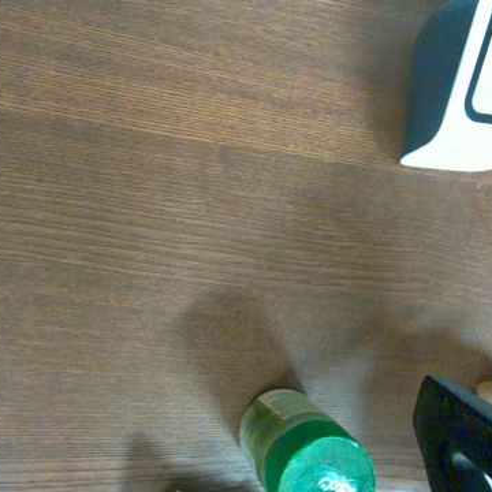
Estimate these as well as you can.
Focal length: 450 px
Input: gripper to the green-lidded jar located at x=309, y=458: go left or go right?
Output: right
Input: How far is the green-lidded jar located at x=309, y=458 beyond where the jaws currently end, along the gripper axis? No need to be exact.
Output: 12 cm
